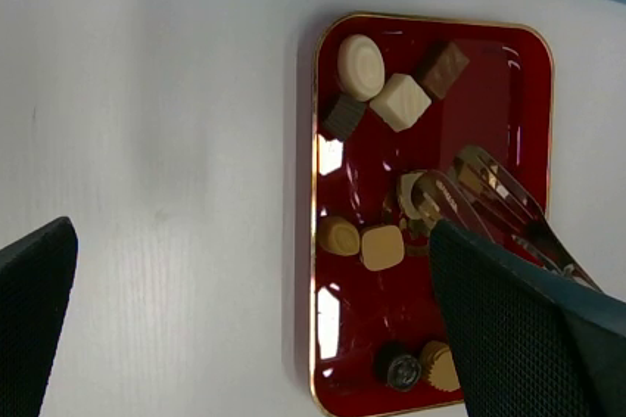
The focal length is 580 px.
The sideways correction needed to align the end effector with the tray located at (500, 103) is 16 centimeters right.
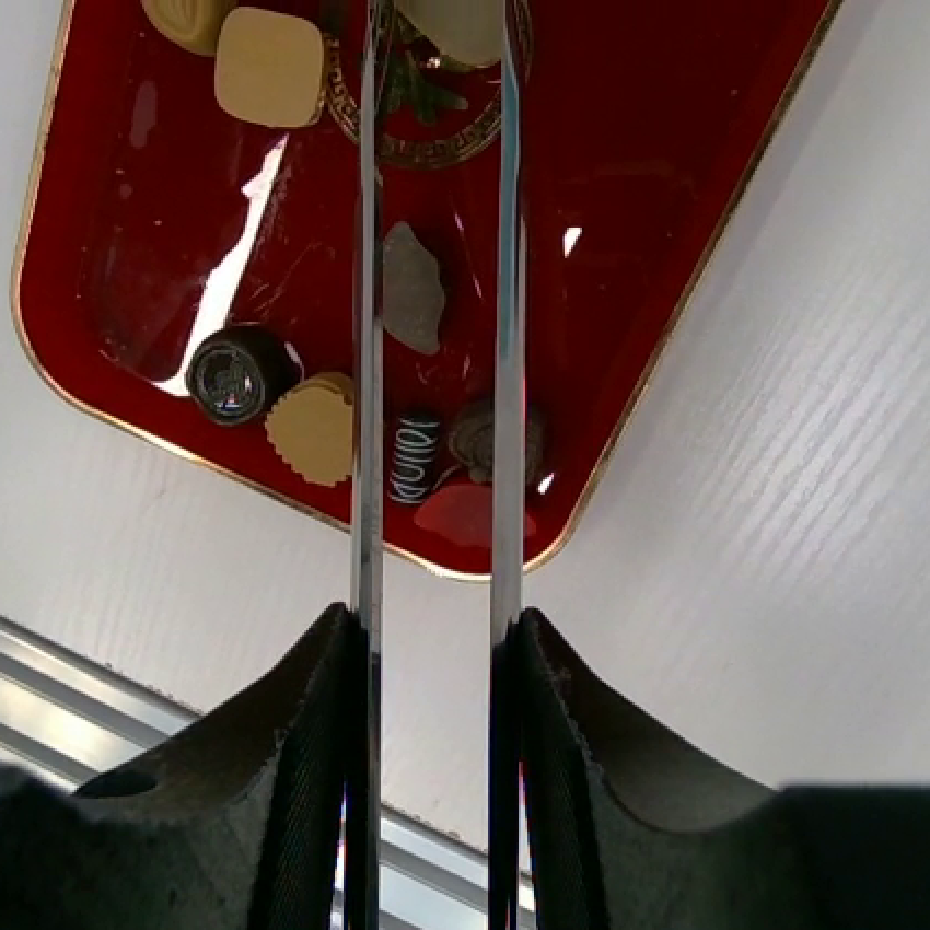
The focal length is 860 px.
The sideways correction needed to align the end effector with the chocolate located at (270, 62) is 4 centimeters left.
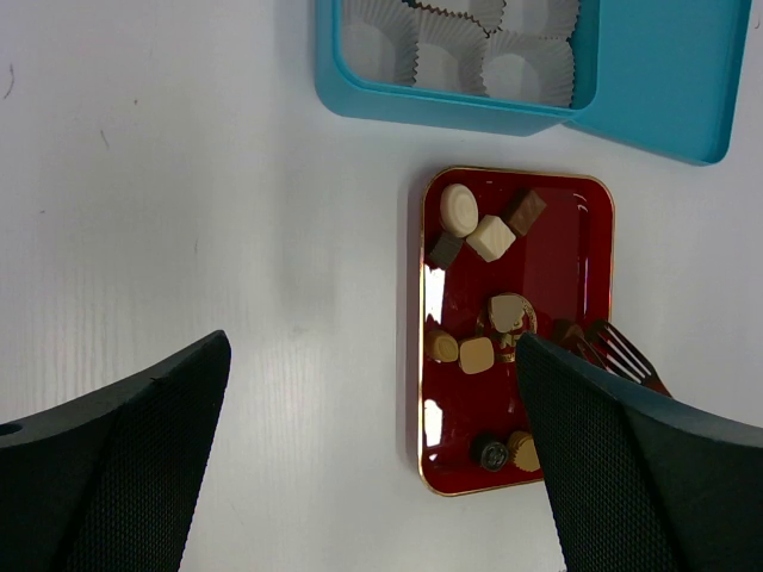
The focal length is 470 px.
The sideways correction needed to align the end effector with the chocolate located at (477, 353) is 7 centimeters right.
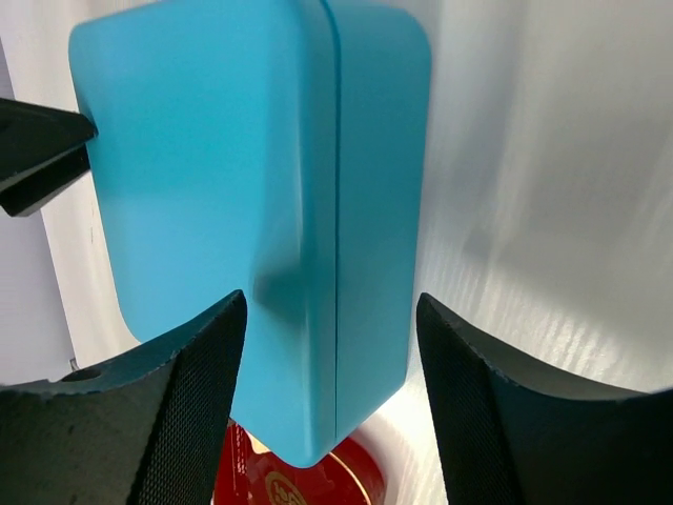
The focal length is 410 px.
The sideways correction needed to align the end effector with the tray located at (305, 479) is 2 centimeters left.
